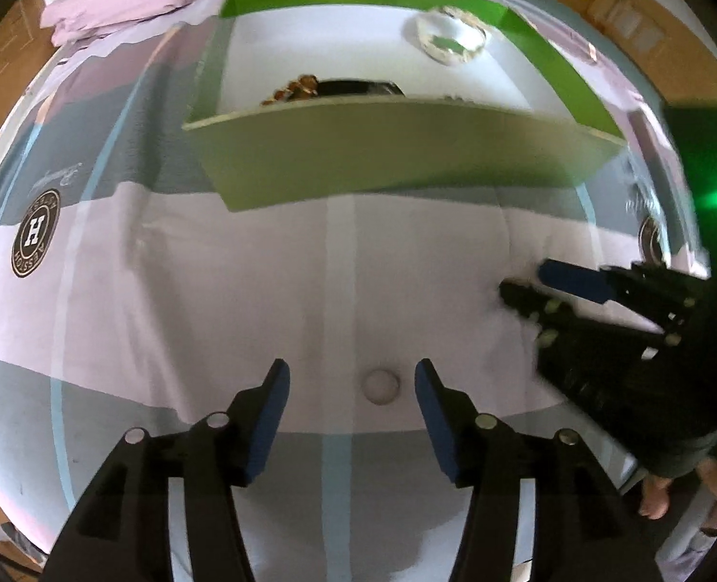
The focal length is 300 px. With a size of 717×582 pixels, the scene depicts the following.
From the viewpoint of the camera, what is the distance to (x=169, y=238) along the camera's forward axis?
0.142 m

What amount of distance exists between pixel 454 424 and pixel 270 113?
120mm

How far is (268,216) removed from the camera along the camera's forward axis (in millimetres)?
153

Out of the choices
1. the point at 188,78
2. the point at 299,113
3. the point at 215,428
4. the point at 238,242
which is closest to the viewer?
the point at 215,428

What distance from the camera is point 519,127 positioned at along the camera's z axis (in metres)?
0.115

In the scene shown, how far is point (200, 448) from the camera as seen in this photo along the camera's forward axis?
0.201 feet

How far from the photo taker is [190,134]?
0.087m

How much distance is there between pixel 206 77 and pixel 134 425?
0.188 meters

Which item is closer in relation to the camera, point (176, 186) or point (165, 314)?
point (165, 314)

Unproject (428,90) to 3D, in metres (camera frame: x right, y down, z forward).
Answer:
(0.058, -0.162, 0.194)

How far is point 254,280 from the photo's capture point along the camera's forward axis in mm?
144

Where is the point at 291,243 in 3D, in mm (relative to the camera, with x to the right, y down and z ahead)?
(-35, -25, 151)

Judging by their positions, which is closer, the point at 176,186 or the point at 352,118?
the point at 352,118

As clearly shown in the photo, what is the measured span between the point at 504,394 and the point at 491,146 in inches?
5.38

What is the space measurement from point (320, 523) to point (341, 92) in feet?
0.856

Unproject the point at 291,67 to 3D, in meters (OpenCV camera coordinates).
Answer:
(-0.054, -0.183, 0.185)

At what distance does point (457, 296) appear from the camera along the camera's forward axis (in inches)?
6.09

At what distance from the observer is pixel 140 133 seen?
0.499ft

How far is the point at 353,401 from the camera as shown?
5.35 inches

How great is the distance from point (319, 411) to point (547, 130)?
0.622 feet

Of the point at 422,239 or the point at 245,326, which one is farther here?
the point at 422,239

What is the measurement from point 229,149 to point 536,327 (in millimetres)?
189

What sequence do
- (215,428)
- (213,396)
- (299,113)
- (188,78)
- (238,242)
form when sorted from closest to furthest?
(215,428)
(299,113)
(213,396)
(238,242)
(188,78)
